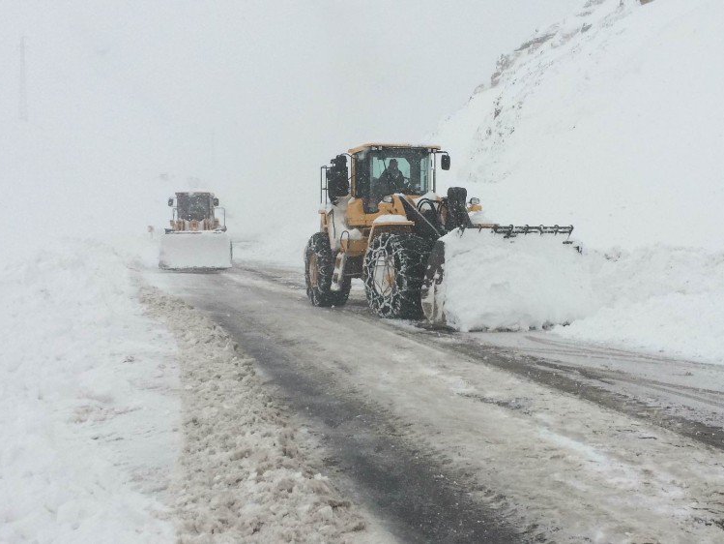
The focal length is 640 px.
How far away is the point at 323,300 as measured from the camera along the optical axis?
10.5 meters

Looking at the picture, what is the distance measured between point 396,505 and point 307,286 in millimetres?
8683

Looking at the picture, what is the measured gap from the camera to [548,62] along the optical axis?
30608mm

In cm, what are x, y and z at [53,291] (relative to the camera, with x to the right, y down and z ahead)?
(-406, 26, 862)

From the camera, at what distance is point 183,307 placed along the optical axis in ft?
32.0

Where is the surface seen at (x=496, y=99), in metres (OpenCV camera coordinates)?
(7.15, -9.17, 33.59)

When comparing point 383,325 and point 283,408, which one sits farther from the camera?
point 383,325

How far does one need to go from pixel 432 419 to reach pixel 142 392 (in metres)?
2.26

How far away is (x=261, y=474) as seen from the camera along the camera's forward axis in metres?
3.33

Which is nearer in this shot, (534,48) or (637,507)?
(637,507)

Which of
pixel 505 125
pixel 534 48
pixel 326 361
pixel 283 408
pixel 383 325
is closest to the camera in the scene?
pixel 283 408

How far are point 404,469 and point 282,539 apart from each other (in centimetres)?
98

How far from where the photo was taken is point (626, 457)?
3.51 meters

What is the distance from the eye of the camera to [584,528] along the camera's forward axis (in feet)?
8.92

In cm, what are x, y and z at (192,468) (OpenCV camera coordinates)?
(-91, 106, 350)

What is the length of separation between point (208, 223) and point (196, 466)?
1944 centimetres

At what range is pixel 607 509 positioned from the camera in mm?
2876

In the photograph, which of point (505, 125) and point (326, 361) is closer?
point (326, 361)

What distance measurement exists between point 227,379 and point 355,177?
5545mm

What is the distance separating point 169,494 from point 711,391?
4.16 m

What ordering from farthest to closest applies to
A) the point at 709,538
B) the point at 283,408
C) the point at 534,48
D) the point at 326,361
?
the point at 534,48
the point at 326,361
the point at 283,408
the point at 709,538

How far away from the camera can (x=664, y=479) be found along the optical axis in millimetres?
3191

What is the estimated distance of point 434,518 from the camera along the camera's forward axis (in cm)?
290
